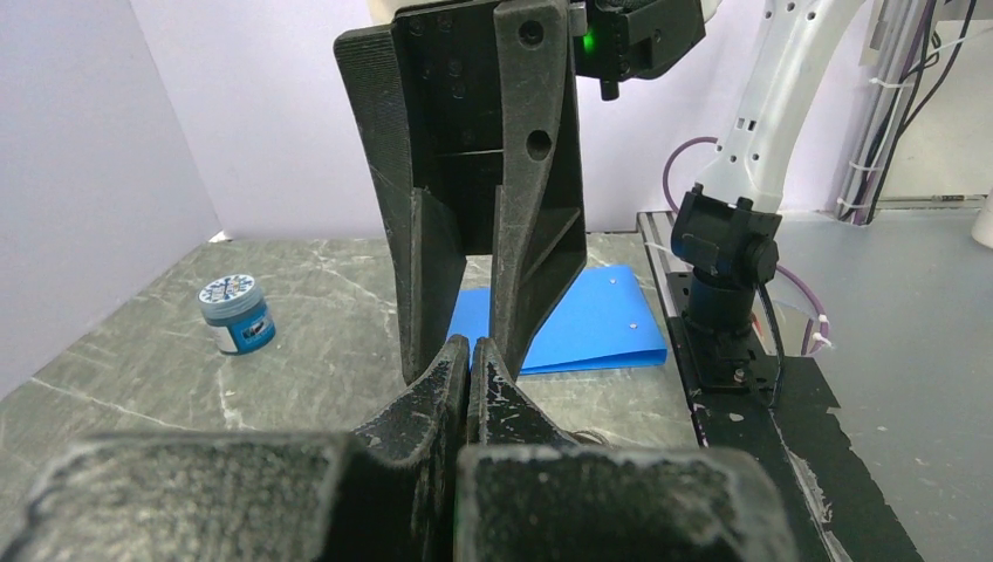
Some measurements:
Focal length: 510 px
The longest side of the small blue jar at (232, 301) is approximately 0.090 m.
